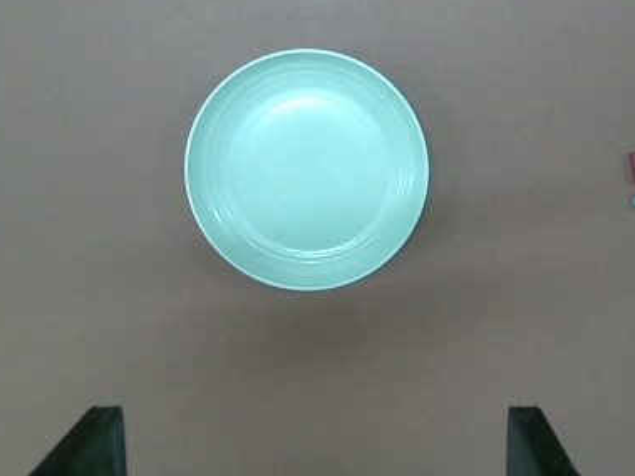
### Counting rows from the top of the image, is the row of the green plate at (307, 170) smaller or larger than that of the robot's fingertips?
smaller

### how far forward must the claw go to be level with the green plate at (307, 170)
389 mm

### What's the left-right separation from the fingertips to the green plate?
34 mm to the left

